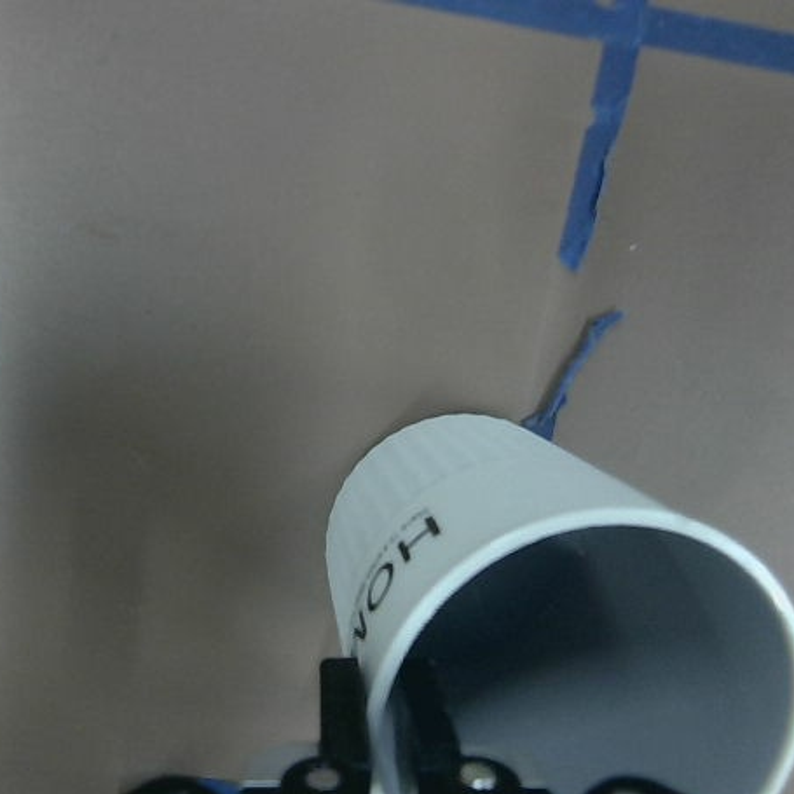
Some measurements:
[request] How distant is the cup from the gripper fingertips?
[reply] 0.075 m
